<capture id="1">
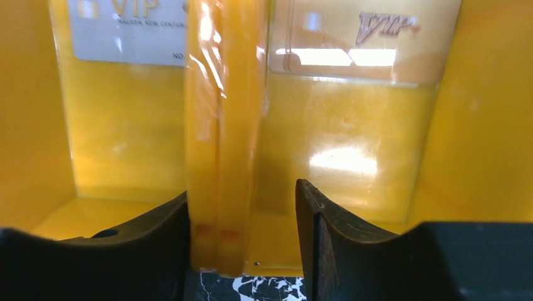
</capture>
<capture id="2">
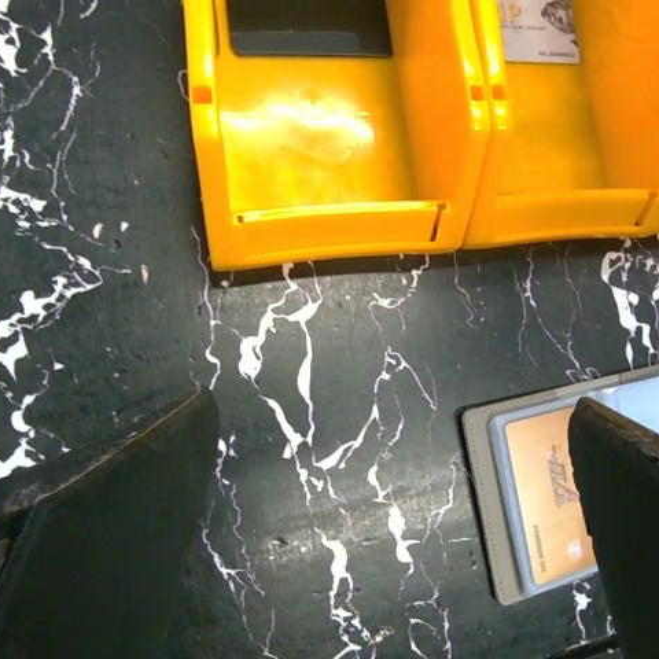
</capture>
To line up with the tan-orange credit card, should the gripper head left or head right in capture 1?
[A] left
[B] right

[B]

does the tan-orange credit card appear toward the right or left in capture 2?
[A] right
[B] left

[A]

